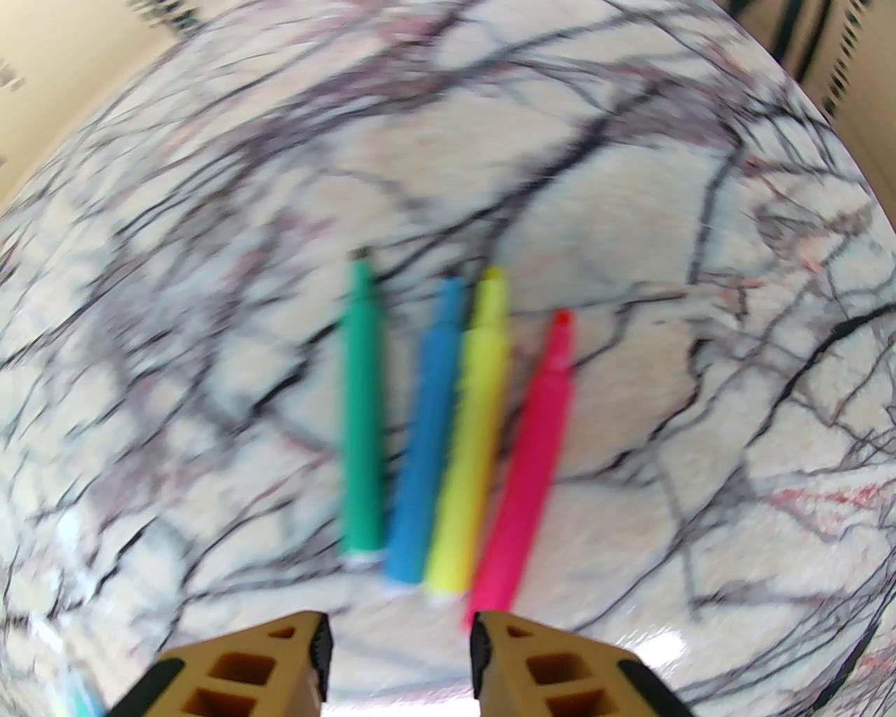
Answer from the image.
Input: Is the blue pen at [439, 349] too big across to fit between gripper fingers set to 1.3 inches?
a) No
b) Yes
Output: a
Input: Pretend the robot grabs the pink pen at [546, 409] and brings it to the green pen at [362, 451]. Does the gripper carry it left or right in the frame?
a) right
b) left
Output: b
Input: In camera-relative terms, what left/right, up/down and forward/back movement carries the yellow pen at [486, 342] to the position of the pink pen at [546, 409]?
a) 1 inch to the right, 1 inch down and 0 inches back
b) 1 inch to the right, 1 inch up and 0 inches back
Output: a
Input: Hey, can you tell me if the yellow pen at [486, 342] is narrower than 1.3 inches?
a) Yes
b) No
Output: a
